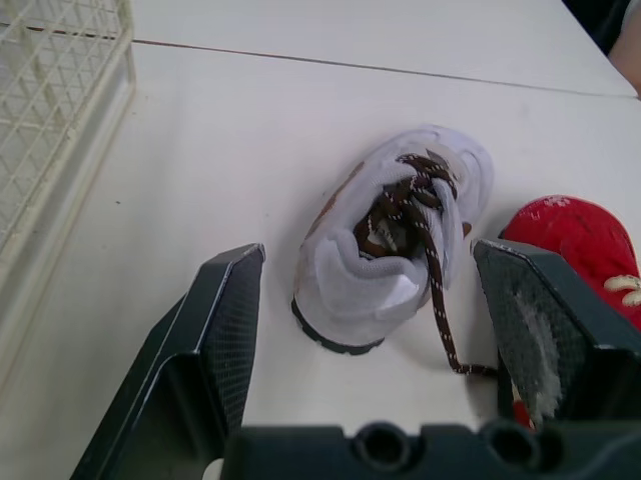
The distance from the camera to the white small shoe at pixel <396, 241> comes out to 0.16 m.
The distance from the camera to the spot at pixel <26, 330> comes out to 0.16 m.
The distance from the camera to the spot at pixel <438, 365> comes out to 0.19 m.
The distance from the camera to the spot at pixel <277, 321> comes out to 0.18 m.
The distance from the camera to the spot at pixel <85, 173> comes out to 0.20 m.
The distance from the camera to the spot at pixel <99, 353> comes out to 0.16 m.
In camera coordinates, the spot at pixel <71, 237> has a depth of 0.18 m.
